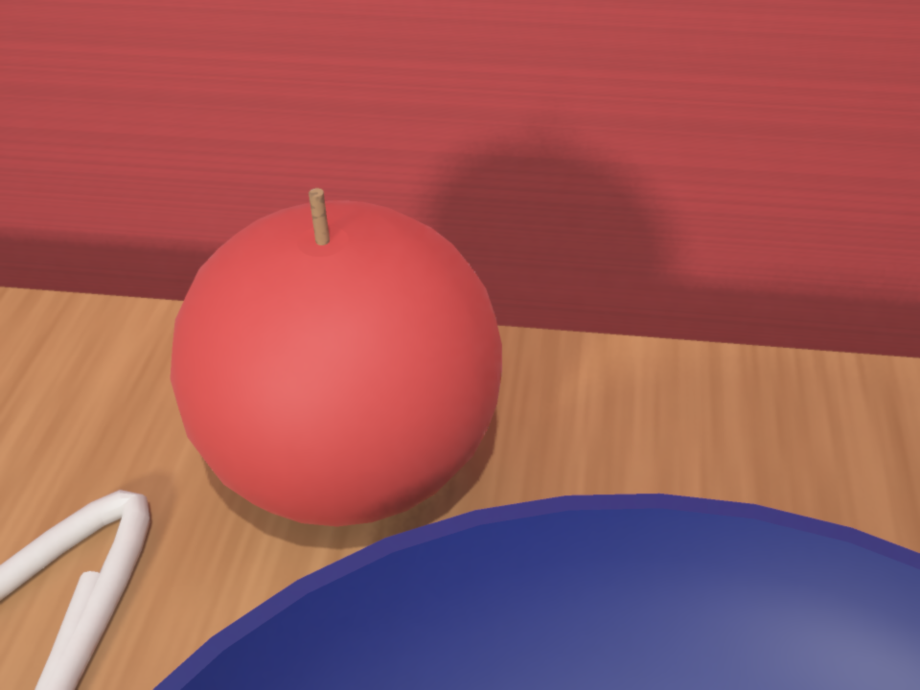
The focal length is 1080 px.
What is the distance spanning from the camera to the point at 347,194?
0.31 m

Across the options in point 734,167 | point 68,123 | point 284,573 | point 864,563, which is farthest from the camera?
point 68,123

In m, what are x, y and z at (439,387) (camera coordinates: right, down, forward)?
(-0.004, 0.007, 0.185)

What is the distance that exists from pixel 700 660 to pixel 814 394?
0.291ft

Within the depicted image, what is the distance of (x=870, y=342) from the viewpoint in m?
0.32

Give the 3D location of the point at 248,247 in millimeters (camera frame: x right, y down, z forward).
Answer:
(-37, -17, 191)

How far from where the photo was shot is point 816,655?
16.7 cm

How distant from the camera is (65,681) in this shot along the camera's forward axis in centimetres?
18.6

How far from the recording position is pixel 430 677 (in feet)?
0.55

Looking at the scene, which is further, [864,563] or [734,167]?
[734,167]

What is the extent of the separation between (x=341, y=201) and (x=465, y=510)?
0.07 m

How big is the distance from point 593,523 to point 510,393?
76mm

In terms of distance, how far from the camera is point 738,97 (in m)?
0.27

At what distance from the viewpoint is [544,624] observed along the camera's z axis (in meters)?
0.17

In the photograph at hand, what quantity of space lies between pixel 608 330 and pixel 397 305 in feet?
0.51

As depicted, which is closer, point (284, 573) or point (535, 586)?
point (535, 586)

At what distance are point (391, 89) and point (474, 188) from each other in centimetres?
3.6

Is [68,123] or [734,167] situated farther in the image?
[68,123]

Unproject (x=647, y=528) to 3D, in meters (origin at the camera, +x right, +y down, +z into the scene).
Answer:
(0.029, 0.029, 0.169)

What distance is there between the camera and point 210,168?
12.19 inches

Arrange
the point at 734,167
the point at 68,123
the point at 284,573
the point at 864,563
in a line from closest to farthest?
the point at 864,563 → the point at 284,573 → the point at 734,167 → the point at 68,123

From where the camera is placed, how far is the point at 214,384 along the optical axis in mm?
184
